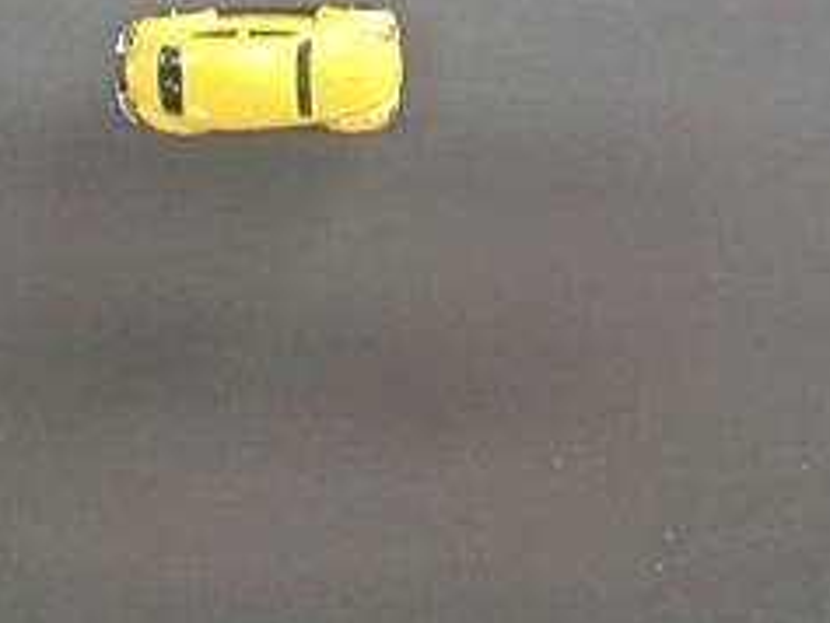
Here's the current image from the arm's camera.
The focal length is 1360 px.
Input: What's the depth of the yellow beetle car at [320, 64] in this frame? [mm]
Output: approx. 508 millimeters
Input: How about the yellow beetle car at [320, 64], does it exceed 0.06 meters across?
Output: no
